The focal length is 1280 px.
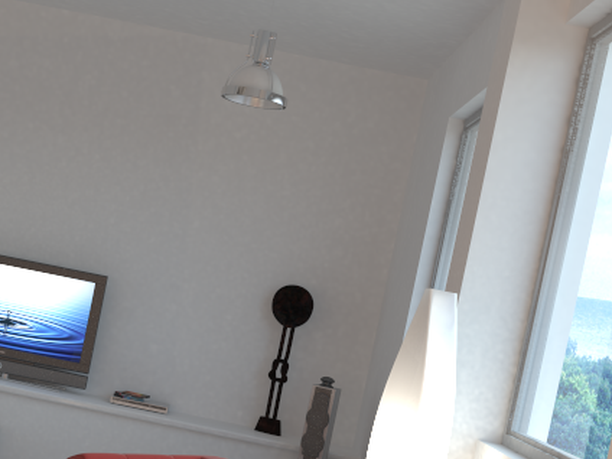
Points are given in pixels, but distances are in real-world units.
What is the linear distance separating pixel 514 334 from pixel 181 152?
187 inches

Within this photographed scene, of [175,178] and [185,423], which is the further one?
[175,178]

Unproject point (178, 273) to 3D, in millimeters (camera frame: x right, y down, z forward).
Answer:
(-978, 335, 9773)

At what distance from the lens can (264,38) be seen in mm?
7340

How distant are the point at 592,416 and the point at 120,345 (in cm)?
578

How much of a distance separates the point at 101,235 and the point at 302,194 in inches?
61.7

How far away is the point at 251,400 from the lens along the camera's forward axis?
9756 millimetres

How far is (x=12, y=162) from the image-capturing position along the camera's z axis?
31.9 feet

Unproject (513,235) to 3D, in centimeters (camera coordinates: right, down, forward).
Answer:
(87, 3, 559)

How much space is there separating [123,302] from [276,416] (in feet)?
4.80

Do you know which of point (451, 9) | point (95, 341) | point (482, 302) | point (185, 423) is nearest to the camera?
point (482, 302)

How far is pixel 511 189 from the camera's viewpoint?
221 inches

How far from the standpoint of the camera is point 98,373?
969 cm

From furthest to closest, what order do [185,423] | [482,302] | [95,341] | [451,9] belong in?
[95,341] → [185,423] → [451,9] → [482,302]

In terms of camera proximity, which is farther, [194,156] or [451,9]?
[194,156]

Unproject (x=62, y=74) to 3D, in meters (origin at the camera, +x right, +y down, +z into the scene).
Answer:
(-1.86, -1.19, 9.80)

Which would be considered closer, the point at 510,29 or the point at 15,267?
the point at 510,29

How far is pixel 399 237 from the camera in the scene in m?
9.68

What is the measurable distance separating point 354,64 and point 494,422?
15.8 feet

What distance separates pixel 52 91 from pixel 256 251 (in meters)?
1.98

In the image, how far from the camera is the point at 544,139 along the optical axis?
5626 millimetres

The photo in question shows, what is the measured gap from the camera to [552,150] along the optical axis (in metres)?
5.62

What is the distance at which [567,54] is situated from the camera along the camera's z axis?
565cm
